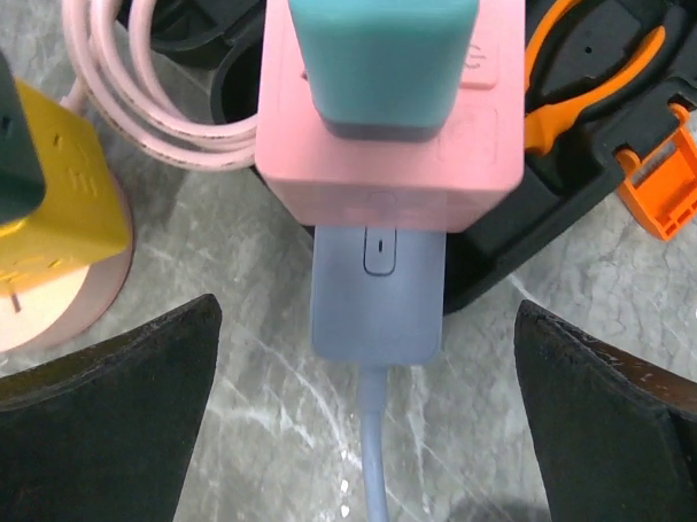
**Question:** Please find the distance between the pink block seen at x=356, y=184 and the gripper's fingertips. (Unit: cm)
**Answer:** 5.2

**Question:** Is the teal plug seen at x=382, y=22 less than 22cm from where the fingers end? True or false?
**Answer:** true

